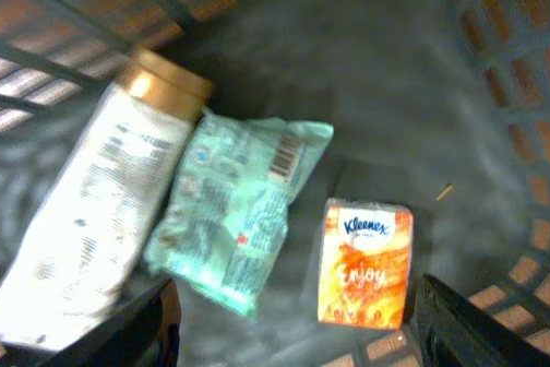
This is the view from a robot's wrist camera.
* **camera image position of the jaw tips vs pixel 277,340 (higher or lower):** higher
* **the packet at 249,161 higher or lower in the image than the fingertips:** higher
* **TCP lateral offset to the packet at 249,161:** left 0.03 m
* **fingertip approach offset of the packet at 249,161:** 0.11 m
